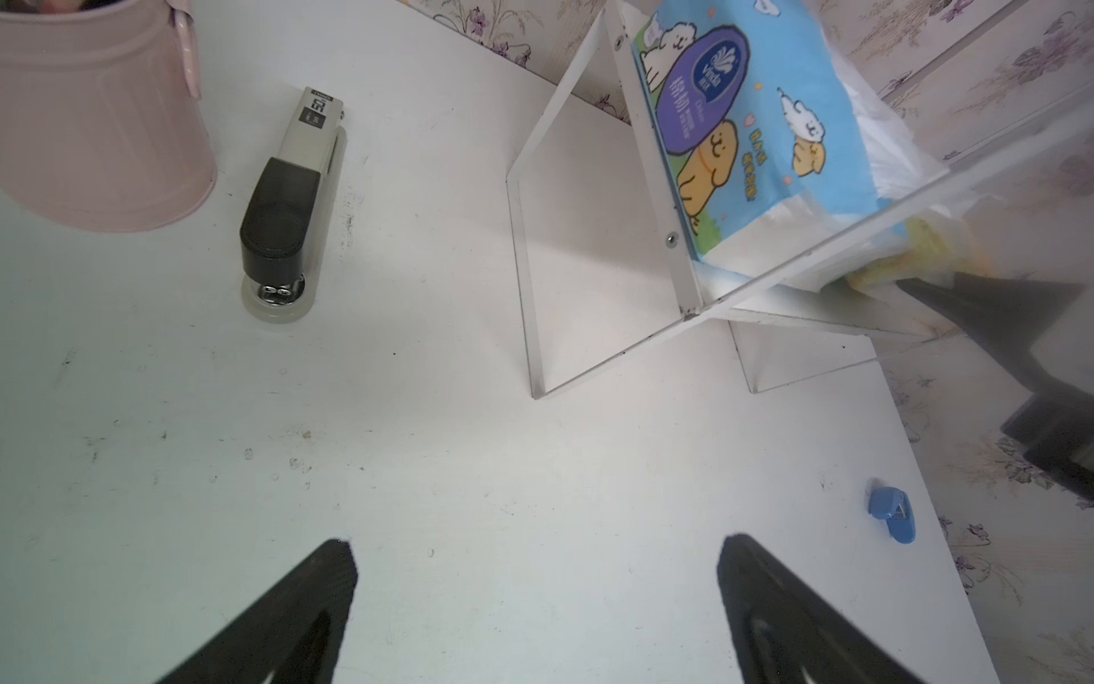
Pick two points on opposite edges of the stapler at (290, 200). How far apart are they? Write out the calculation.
Real size ≈ 15.0 cm
Edge pixels: (266, 320), (313, 89)
Size in pixels = √((313 - 266)² + (320 - 89)²) = 236 px
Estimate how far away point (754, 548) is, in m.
0.084
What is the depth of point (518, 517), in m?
0.262
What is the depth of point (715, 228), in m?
0.162
